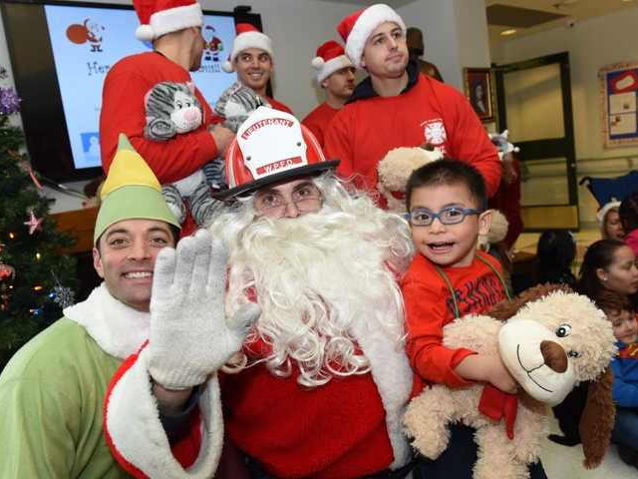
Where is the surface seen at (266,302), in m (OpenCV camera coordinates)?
(-0.13, 0.15, 1.35)

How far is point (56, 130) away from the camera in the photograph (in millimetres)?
4095

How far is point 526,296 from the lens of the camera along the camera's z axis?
1374mm

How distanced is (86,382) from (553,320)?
1054mm

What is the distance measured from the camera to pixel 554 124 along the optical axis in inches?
381

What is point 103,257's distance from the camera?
1.45 meters

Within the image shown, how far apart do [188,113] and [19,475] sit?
1473 millimetres

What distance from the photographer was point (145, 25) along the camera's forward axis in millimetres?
2683

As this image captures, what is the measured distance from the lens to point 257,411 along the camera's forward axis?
1382 millimetres

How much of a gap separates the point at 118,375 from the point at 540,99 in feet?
33.0

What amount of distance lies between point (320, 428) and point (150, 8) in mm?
2315

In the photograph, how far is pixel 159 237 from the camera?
1487 millimetres

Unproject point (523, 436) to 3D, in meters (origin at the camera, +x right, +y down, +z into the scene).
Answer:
(0.49, 0.47, 1.35)

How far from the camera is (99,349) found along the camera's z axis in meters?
1.34

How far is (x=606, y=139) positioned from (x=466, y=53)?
4607 mm

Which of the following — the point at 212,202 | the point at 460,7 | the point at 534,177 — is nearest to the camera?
the point at 212,202

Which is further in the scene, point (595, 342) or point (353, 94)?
point (353, 94)

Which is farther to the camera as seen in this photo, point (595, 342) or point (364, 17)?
point (364, 17)

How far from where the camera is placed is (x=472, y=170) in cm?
160

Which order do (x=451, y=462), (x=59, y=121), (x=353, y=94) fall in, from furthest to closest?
(x=59, y=121) → (x=353, y=94) → (x=451, y=462)

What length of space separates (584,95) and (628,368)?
8.23 meters

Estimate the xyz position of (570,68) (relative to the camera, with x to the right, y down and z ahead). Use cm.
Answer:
(439, -298, 974)

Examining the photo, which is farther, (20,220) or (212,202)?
(20,220)
